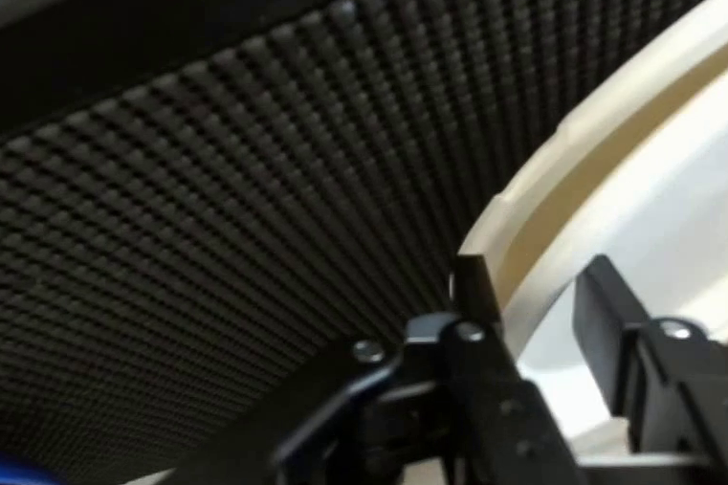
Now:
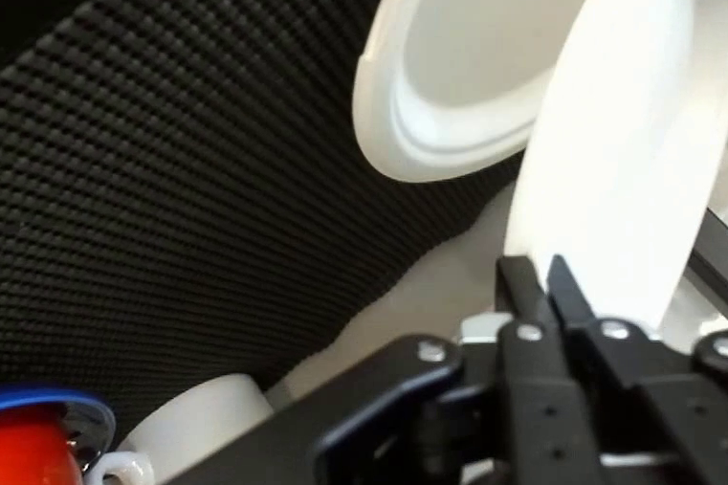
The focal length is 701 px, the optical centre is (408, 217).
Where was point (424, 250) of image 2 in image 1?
hidden
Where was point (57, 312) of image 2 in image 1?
[47, 376]
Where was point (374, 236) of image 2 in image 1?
hidden
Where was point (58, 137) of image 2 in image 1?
[114, 199]
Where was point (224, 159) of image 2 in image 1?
[292, 257]
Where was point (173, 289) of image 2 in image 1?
[185, 374]
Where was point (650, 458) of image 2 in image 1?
on the gripper
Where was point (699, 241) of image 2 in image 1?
out of view
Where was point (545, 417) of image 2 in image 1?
on the gripper
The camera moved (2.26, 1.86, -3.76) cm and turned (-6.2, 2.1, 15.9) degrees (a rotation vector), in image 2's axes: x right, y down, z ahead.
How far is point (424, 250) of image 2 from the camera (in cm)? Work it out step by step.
Same point in image 1: hidden, so can't triangulate
Depth by eye ≈ 43.2 cm
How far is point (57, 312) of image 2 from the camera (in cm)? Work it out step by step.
Same point in image 1: (47, 376)
Lens distortion: small
Without the rotation = (47, 376) rotated by (6.2, -2.1, -15.9) degrees = (71, 396)
Disparity in y = 396 − 312 = 84 px
Pixels from centre = 396 − 217 = 179 px
Depth = (focal length × move down − pixels from centre × move ahead) ÷ disparity = (701 × 1.86 − 179 × (-3.76)) ÷ 84 = (1303.86 − (-673.04)) ÷ 84 = 1976.9 ÷ 84 = 23.5 cm
